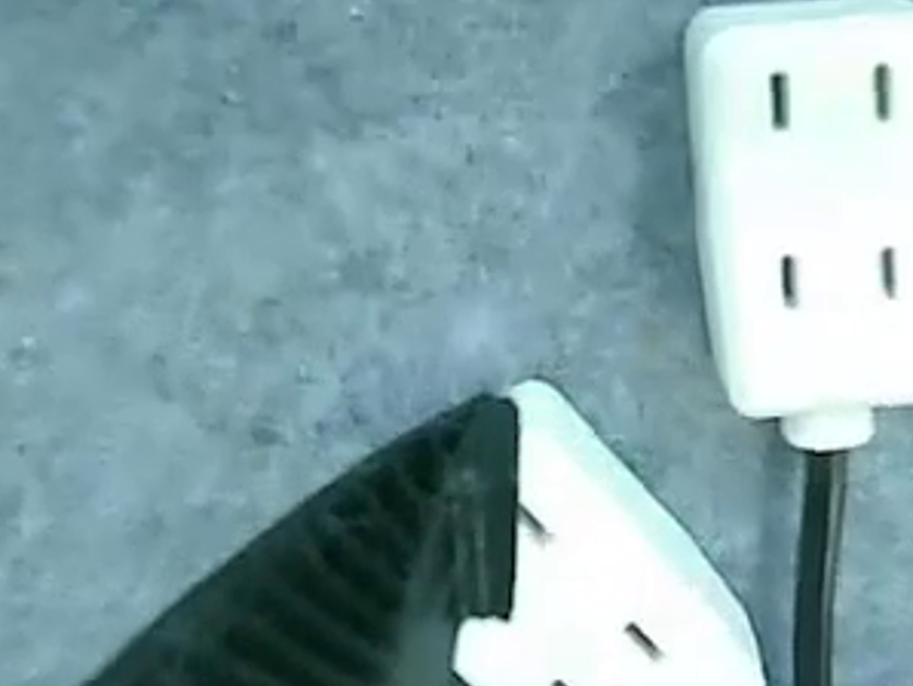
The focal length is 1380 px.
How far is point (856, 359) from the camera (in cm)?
16.5
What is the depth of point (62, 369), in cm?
17.7
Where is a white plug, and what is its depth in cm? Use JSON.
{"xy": [822, 99], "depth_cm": 15.8}
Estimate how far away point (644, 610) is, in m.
0.173
